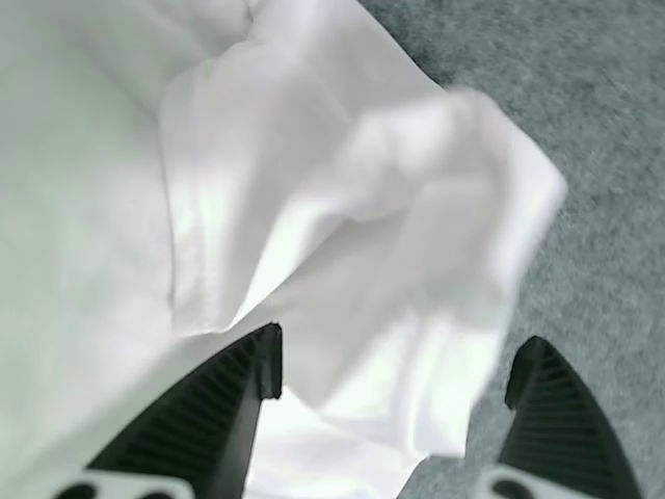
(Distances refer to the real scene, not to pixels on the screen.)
The straight-line distance between the spot at x=206, y=36 and the spot at x=110, y=27 is 3.6 cm.
The camera's distance to the spot at x=604, y=293 comes out to 21.8 cm.
The distance from the camera to the spot at x=317, y=330 is 20.4 cm.
The distance from the spot at x=604, y=293 to the spot at x=516, y=99 is 9.8 cm.
